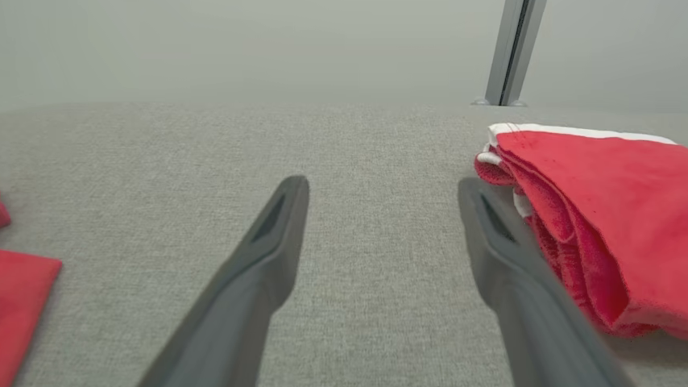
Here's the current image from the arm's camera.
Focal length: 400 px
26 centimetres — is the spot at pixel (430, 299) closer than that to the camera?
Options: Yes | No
Yes
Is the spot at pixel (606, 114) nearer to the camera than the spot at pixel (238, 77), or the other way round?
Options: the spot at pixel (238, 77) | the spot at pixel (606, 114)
the spot at pixel (606, 114)
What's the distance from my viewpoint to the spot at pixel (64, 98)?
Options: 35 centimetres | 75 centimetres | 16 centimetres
75 centimetres
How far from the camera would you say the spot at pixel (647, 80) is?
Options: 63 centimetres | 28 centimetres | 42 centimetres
63 centimetres
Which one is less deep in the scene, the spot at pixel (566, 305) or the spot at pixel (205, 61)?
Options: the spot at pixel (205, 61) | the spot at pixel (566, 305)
the spot at pixel (566, 305)
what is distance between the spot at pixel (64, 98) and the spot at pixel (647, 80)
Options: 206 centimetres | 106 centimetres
106 centimetres
